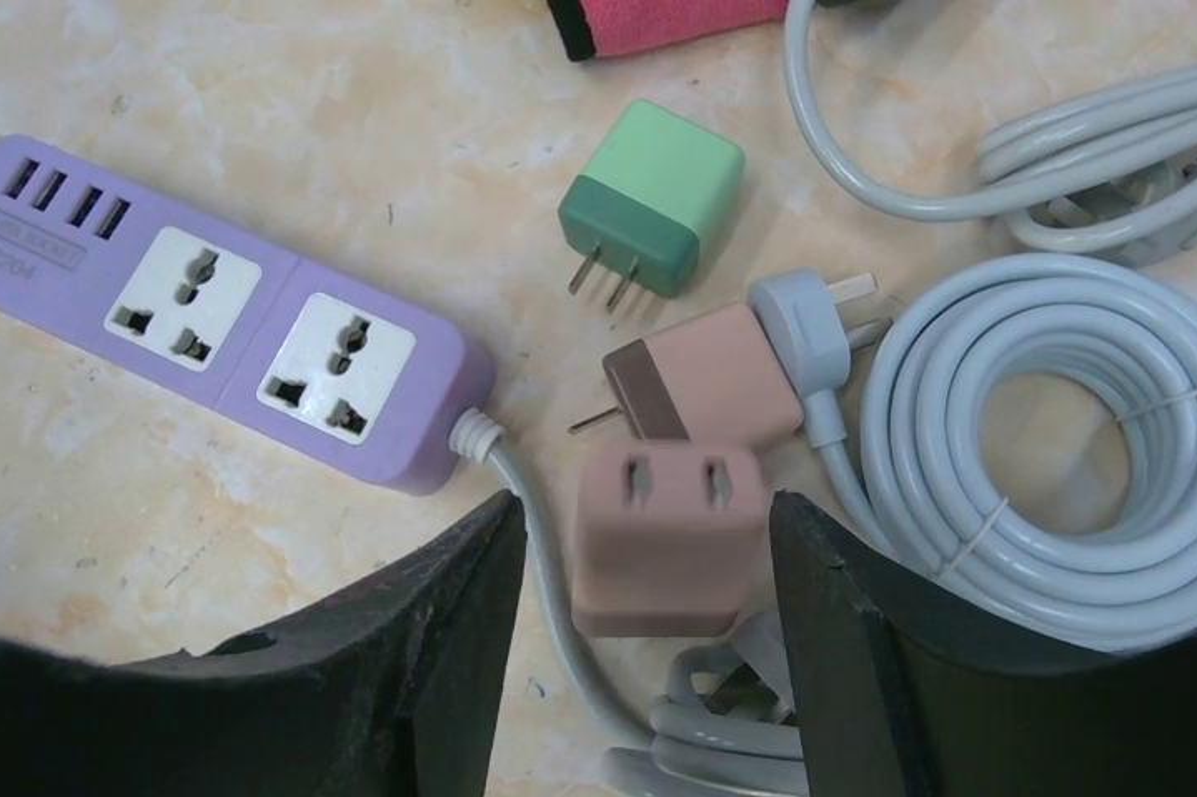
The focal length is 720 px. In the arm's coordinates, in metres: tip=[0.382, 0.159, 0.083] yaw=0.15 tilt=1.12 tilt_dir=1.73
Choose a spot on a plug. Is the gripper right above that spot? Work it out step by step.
Plug: pixel (648, 200)
Going straight down, the gripper lands at: (652, 503)
Gap right in the image ≈ -0.003 m
Gap up in the image ≈ 0.090 m
Image right, in the arm's axes = (cos(yaw), sin(yaw)) = (cos(0.15), sin(0.15)) = (0.989, 0.149)
Image up, in the arm's axes = (-sin(yaw), cos(yaw)) = (-0.149, 0.989)
Move = gap right · image right + gap up · image up = -0.003 · (0.989, 0.149) + 0.090 · (-0.149, 0.989) = (-0.016, 0.089) m
Goal = tip + move = (0.382, 0.159) + (-0.016, 0.089) = (0.366, 0.248) m
Length of the move = √((-0.016)² + 0.089²) = 0.090 m
Lined up (within 0.02 m)? 0.090 ≥ 0.02, so no
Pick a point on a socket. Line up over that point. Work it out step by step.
Socket: pixel (139, 278)
Going straight down, the gripper lands at: (652, 503)
Gap right in the image ≈ -0.145 m
Gap up in the image ≈ 0.065 m
Image right, in the arm's axes = (cos(yaw), sin(yaw)) = (cos(0.15), sin(0.15)) = (0.989, 0.149)
Image up, in the arm's axes = (-sin(yaw), cos(yaw)) = (-0.149, 0.989)
Move = gap right · image right + gap up · image up = -0.145 · (0.989, 0.149) + 0.065 · (-0.149, 0.989) = (-0.153, 0.043) m
Goal = tip + move = (0.382, 0.159) + (-0.153, 0.043) = (0.229, 0.202) m
Length of the move = √((-0.153)² + 0.043²) = 0.159 m
Already lined up (within 0.02 m)? 0.159 ≥ 0.02, so no
